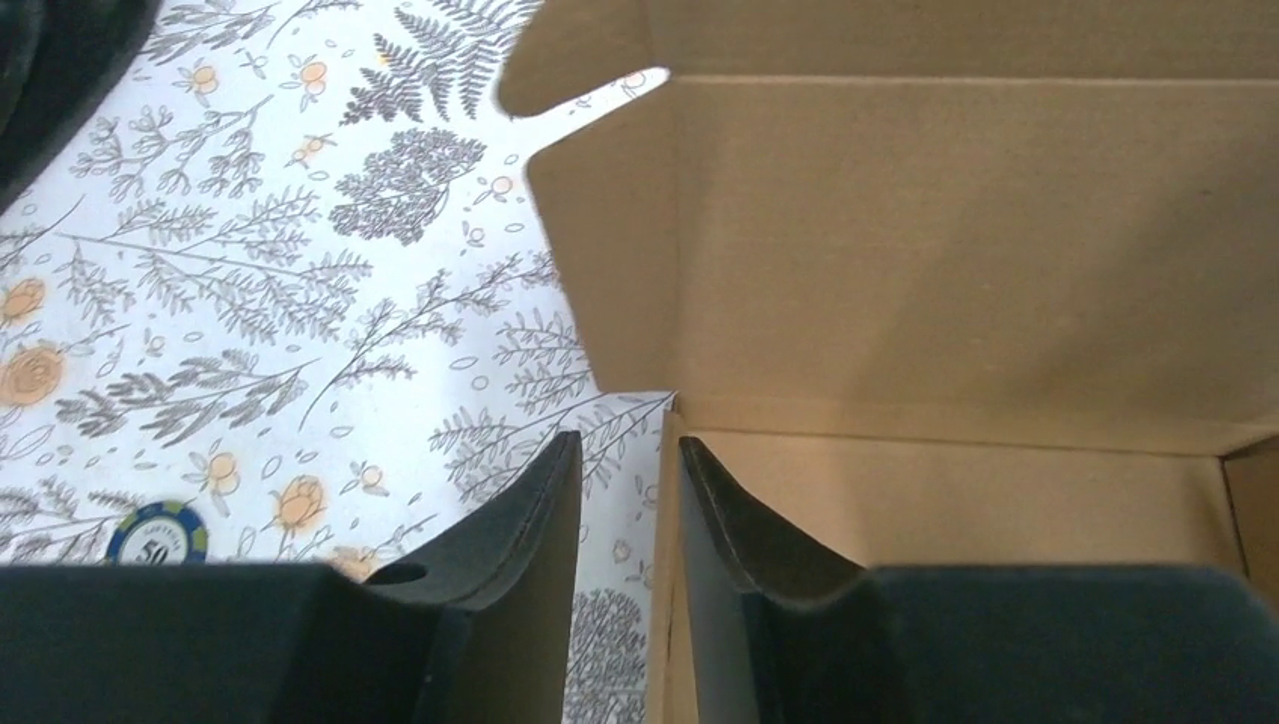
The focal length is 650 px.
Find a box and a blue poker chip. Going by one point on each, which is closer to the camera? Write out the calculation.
Box: pixel (913, 233), depth ≈ 13.2 cm
Blue poker chip: pixel (162, 534), depth ≈ 25.0 cm
Depths: 13.2 < 25.0
Closer: box
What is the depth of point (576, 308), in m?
0.161
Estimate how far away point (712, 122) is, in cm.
11.0
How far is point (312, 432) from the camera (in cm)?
26.1
